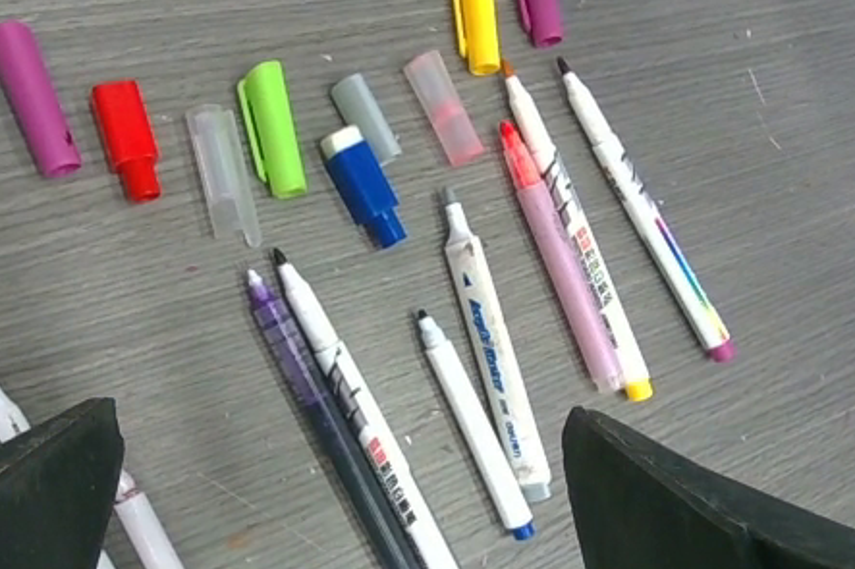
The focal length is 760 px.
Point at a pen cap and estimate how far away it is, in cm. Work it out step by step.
Pixel: (271, 126)
Edge pixels: (256, 65), (285, 197)
Size in pixels = sqrt((285 - 256)^2 + (197 - 65)^2) = 135 px
True size ≈ 4.2 cm
Depth = focal length * true size / size in pixels = 760 * 4.2 / 135 = 23.6 cm
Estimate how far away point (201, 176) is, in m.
0.230
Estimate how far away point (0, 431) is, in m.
0.199
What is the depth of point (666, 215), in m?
0.306
